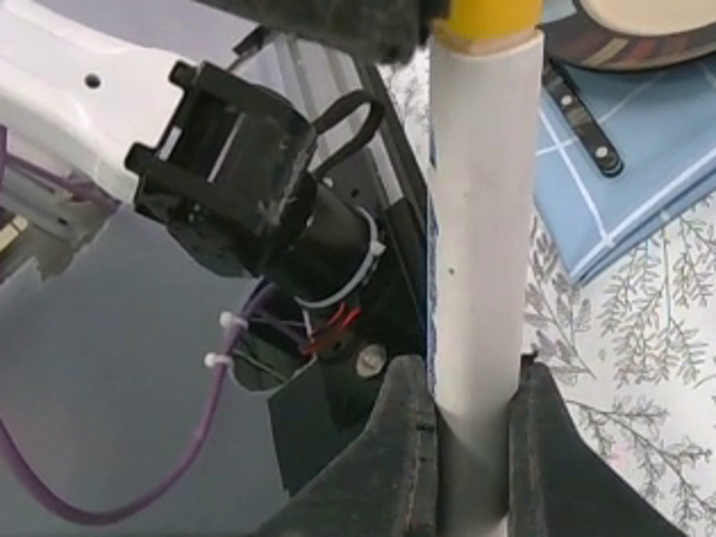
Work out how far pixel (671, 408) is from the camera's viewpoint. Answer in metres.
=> 0.352 m
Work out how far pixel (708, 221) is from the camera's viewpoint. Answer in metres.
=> 0.382 m
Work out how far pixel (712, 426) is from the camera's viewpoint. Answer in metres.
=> 0.337 m
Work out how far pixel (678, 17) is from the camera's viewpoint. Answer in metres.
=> 0.437 m
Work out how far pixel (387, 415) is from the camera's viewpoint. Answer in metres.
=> 0.115 m
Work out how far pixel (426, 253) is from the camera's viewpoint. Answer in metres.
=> 0.505 m
